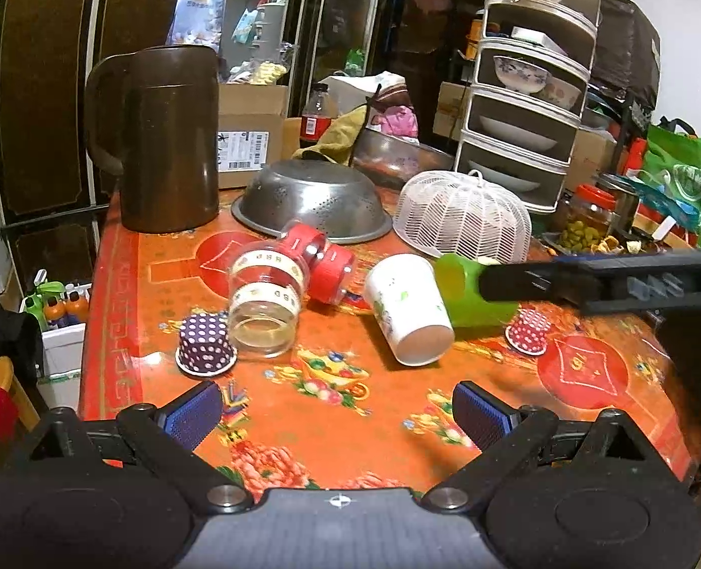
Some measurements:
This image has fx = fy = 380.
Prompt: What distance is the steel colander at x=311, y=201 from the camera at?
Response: 0.494 m.

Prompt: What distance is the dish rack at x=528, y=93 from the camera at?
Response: 0.555 m.

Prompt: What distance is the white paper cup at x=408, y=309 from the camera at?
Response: 0.293 m.

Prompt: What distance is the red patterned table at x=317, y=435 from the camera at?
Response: 0.239 m.

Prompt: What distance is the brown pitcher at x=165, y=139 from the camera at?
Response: 0.410 m.

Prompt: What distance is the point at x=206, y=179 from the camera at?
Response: 0.478 m.

